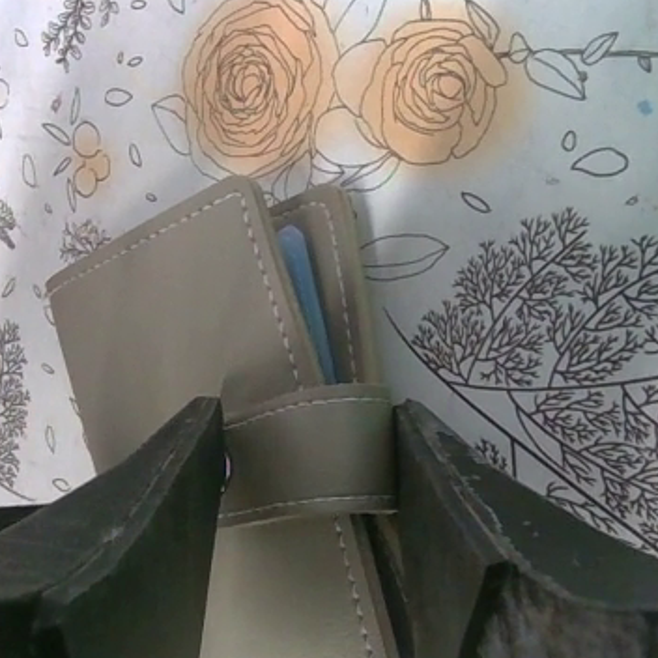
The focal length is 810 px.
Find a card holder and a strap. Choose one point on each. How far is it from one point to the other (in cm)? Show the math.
Card holder: pixel (174, 307), depth ≈ 15.9 cm
Strap: pixel (313, 438), depth ≈ 13.6 cm
Gap across the image ≈ 3.5 cm
Depth gap = 15.9 − 13.6 = 2.3 cm
Straight-line distance = √(gap across the image² + depth gap²) = √(3.5² + 2.3²) = 4.2 cm
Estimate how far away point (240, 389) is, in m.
0.152
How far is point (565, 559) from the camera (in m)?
0.078
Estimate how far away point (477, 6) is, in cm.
14.0
